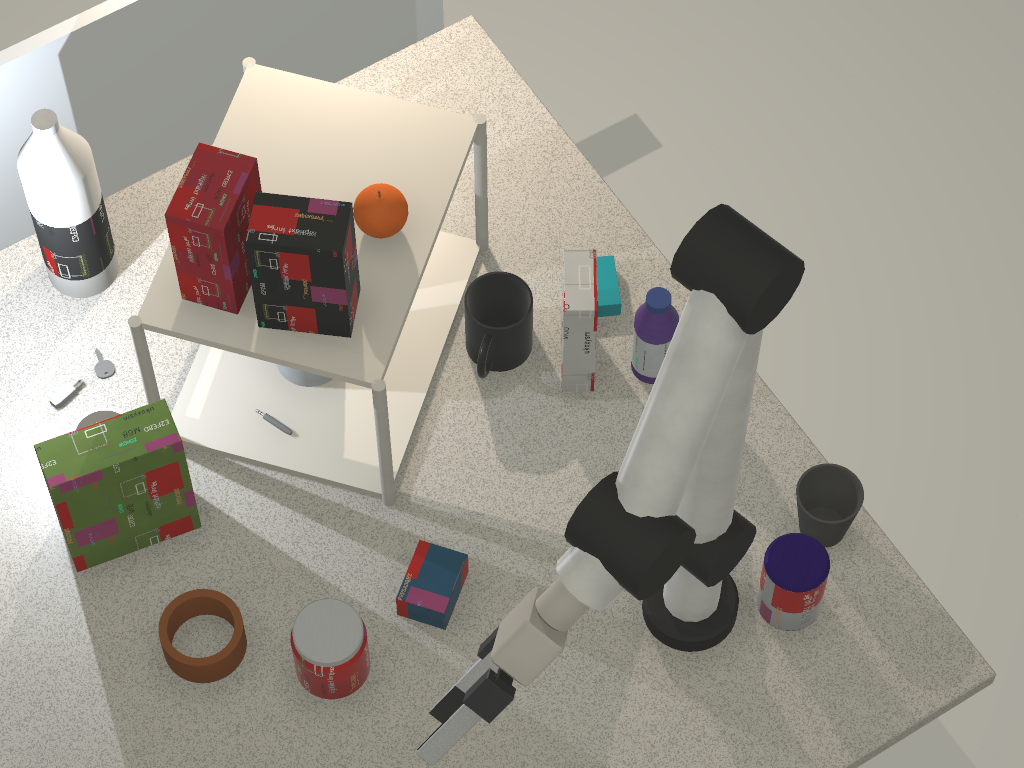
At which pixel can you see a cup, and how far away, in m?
(828, 502), 3.019 m

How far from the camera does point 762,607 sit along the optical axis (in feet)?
9.640

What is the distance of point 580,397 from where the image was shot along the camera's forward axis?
3.108 meters

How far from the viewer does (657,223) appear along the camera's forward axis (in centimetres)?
396.7

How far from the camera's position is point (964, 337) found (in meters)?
3.863

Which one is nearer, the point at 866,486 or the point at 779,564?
the point at 779,564

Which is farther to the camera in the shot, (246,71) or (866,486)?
(866,486)

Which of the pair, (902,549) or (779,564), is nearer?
(779,564)

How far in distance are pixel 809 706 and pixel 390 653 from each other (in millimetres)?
478

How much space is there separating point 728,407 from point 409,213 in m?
0.571

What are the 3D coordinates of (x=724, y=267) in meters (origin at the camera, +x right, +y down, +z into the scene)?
(0.190, -0.104, 2.309)

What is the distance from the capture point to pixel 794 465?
306.0cm

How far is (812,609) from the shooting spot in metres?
2.912

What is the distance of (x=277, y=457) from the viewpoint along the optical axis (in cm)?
305.2

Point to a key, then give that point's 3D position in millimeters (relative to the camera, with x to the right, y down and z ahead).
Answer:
(103, 367), at (-496, -20, 3125)

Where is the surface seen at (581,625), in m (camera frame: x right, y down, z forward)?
(0.080, 0.277, 2.955)

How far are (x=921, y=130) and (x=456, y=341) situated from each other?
1.206 m

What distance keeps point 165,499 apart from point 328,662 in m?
0.281

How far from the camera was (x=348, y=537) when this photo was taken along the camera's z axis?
301.2 centimetres
